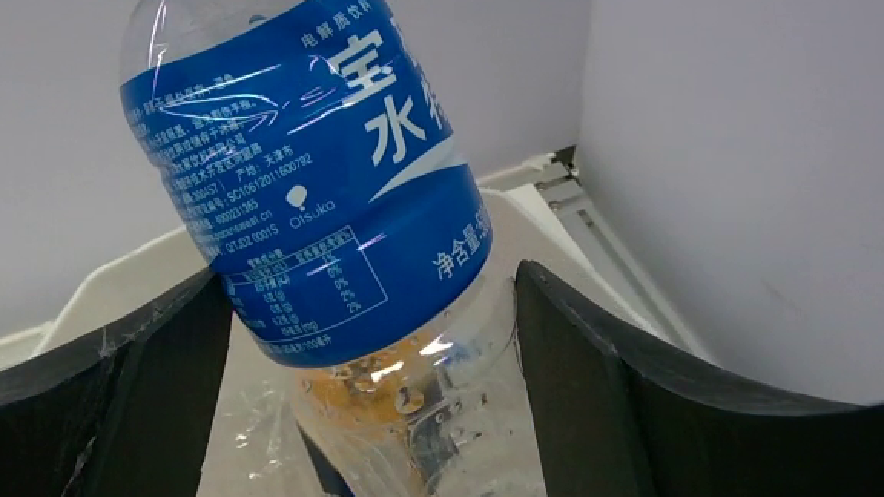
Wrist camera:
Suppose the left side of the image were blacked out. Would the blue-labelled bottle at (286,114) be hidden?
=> yes
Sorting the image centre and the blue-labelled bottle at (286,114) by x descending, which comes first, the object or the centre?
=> the centre
